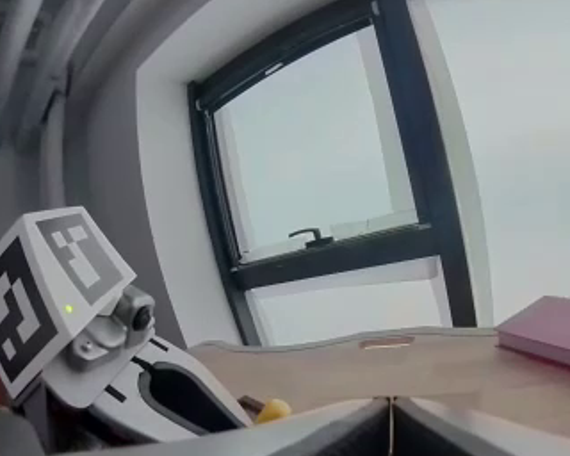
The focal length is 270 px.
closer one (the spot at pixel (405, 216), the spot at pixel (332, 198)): spot at pixel (405, 216)
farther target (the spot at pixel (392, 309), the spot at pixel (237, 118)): spot at pixel (237, 118)
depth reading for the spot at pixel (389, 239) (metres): 0.794
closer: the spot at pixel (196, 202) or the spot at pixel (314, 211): spot at pixel (314, 211)
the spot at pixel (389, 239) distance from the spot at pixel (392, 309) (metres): 0.258
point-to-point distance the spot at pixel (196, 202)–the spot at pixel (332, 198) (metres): 0.583
